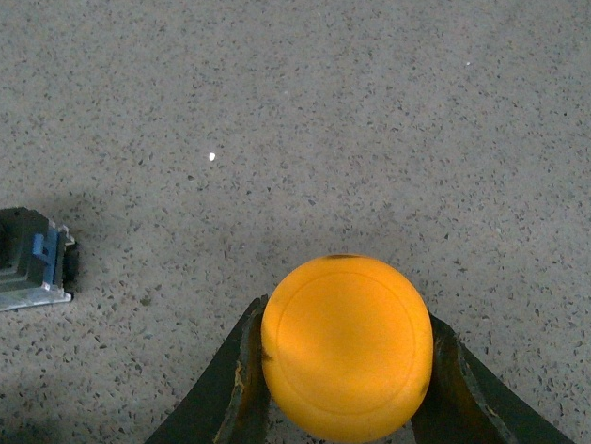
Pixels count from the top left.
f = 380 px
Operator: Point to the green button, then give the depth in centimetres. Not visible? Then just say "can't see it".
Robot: can't see it
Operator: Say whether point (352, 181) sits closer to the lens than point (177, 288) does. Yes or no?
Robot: No
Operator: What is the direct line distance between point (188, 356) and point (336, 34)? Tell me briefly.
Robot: roughly 23 centimetres
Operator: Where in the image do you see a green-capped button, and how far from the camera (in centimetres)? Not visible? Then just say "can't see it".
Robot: can't see it
